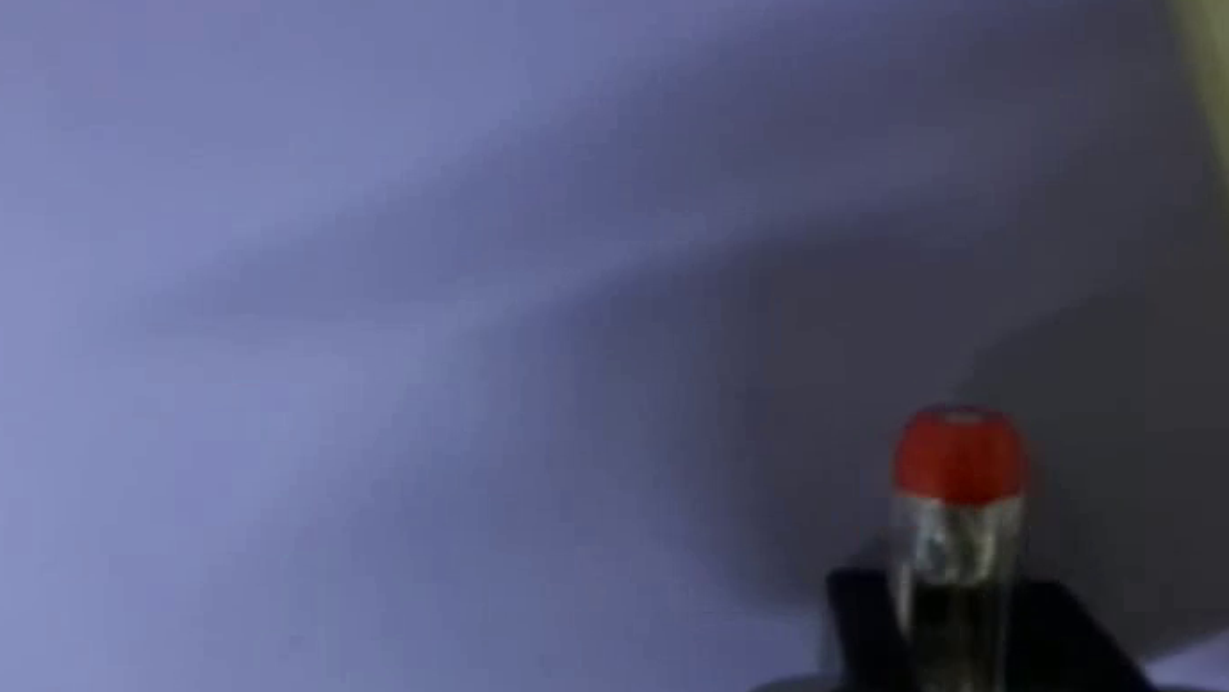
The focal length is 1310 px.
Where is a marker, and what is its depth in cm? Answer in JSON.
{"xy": [960, 575], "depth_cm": 14.9}
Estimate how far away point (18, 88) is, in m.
0.159
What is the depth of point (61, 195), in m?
0.162
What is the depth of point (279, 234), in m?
0.163
